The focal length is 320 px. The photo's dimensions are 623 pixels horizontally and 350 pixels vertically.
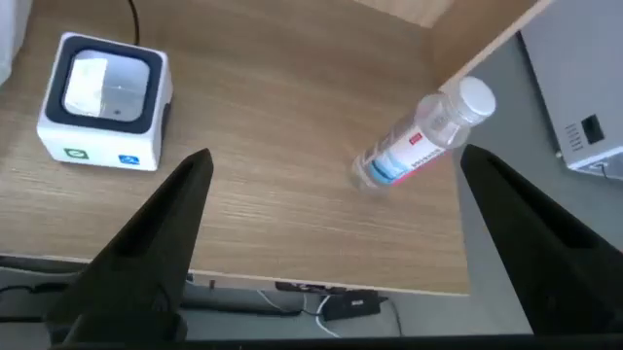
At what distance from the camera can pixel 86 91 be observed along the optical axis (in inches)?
11.98

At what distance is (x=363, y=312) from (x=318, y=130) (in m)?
0.89

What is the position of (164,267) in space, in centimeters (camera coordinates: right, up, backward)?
(-3.6, -2.3, -7.9)

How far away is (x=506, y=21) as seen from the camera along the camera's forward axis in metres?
0.46

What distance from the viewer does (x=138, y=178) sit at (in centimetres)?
35.3

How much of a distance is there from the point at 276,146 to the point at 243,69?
0.13 m

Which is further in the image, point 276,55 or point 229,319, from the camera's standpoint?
point 229,319

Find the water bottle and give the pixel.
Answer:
(422, 136)

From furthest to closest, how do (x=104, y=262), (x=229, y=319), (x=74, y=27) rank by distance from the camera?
(x=229, y=319), (x=74, y=27), (x=104, y=262)

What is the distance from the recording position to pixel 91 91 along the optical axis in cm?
30.6

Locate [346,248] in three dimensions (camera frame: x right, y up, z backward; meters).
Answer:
(0.046, -0.096, -0.414)

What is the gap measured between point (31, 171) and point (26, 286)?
753 mm

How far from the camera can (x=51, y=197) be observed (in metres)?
0.32

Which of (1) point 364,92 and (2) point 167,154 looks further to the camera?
(1) point 364,92

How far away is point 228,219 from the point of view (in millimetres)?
373

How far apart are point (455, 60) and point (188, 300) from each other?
0.95 m

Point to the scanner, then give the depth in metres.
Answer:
(102, 102), 0.307 metres

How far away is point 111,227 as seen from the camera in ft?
1.07

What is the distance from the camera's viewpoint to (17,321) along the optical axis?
2.629 ft
